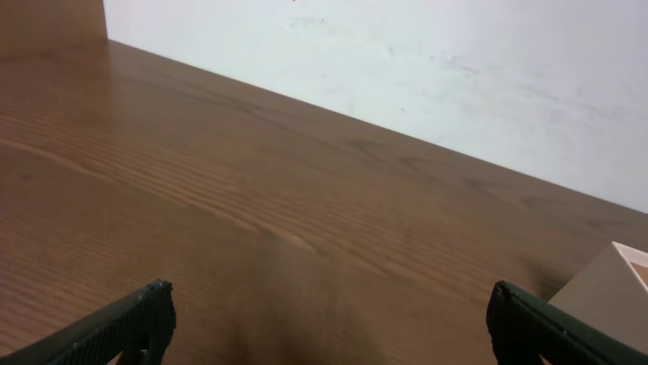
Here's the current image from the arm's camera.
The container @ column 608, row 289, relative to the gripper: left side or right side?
right
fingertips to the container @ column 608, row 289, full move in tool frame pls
244 mm right, 135 mm down, 143 mm forward
